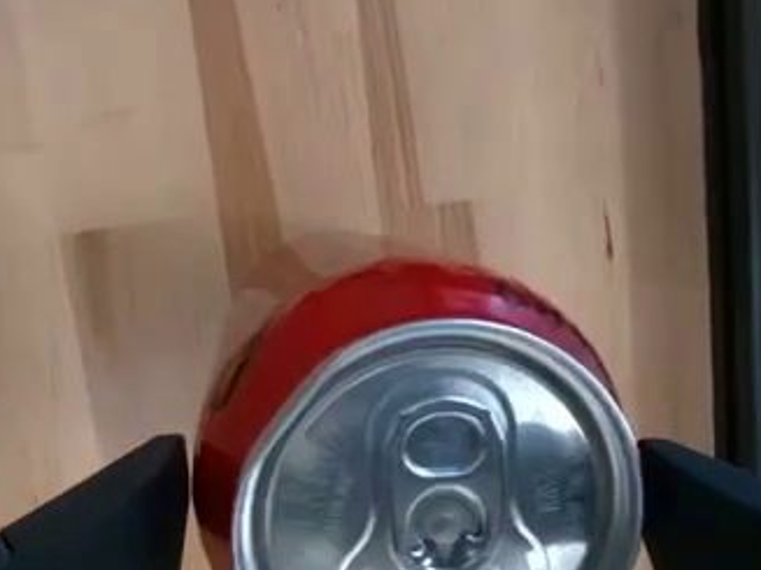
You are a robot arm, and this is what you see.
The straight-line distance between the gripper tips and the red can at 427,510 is 15 mm.
